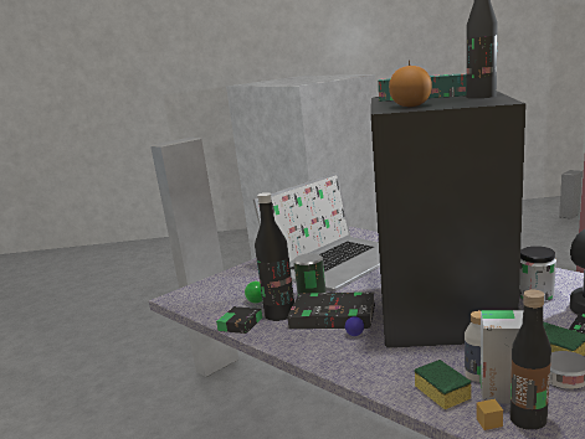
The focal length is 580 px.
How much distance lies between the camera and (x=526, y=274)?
1.307m

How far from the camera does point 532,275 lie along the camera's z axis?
4.253 ft

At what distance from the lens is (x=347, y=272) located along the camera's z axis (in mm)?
1601

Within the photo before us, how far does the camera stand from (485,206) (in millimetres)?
1084

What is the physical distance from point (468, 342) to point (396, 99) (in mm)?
475

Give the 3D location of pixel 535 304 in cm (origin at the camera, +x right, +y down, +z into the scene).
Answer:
(36.8, 12.8, 84.1)

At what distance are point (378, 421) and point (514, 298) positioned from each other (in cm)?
110.7

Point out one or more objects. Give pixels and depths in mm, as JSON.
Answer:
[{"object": "bottle", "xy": [481, 41], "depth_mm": 1128}, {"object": "laptop", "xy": [322, 231], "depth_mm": 1803}, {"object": "jar", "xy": [538, 270], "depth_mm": 1286}]

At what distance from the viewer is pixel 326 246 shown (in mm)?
1814

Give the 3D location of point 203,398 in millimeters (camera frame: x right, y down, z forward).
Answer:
(-360, 728, 2357)

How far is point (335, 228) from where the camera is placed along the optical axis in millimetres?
1845

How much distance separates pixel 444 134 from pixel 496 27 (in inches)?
10.10

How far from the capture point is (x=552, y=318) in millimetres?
1235

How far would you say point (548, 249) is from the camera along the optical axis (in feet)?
4.330
